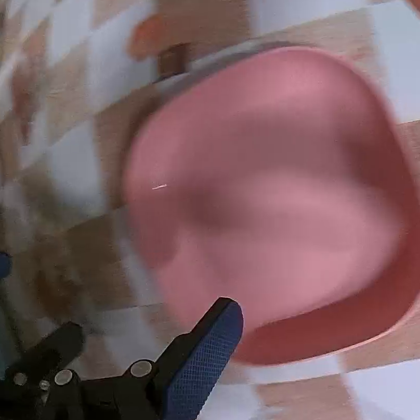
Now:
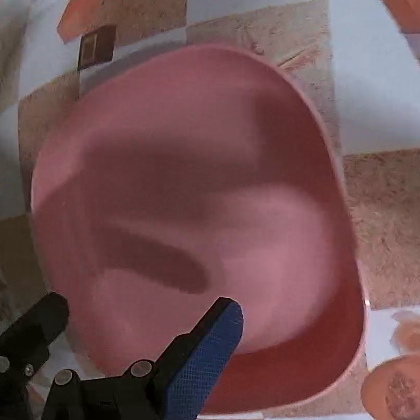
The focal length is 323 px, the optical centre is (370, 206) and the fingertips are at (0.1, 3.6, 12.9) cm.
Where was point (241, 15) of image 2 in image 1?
[298, 27]
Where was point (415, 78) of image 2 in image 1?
out of view
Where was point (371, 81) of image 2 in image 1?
[410, 65]
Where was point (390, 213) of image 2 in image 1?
out of view
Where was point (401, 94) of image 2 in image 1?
out of view
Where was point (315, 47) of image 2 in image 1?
[362, 45]
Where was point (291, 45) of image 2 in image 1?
[343, 46]
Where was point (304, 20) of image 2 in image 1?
[350, 26]
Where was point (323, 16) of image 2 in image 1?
[364, 20]
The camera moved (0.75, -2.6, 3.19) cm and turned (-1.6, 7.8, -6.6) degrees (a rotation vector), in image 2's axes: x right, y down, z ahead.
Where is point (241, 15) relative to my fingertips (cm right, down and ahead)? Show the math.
Match in image 1: (298, 27)
Lens distortion: too large to triangulate
Estimated depth ≈ 11.2 cm
Right of the camera ≈ -5.5 cm
Down from the camera ≈ -8.1 cm
Offset = (right, down, depth) - fingertips = (-5.5, -8.1, 11.2) - (0.1, 3.6, 12.9) = (-5.6, -11.7, -1.7) cm
Would closing now pinch that exact spot? no
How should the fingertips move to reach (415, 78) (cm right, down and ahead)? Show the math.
Match in image 1: out of view, so can't triangulate
Estimated depth ≈ 13.2 cm
Right of the camera ≈ 2.0 cm
Down from the camera ≈ -5.6 cm
Offset = (right, down, depth) - fingertips = (2.0, -5.6, 13.2) - (0.1, 3.6, 12.9) = (1.9, -9.2, 0.3) cm
Would closing now pinch that exact spot? no
